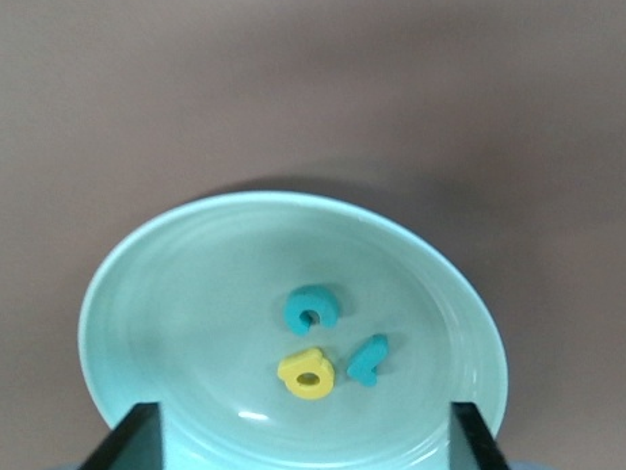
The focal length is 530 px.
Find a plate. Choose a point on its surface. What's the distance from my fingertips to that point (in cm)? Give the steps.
Where the fingertips would meet: pixel (307, 417), depth ≈ 16.4 cm
Plate: pixel (183, 328), depth ≈ 25.6 cm
Ahead = object depth - fingertip depth = 25.6 - 16.4 = 9.2 cm
Right of the fingertips ≈ -6.6 cm
Down from the fingertips ≈ -0.9 cm
Total distance = sqrt(ahead^2 + right^2 + down^2) = sqrt(9.2^2 + (-6.6)^2 + (-0.9)^2) = 11.4 cm
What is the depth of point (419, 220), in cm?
22.4
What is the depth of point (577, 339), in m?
0.242
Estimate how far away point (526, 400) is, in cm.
26.1
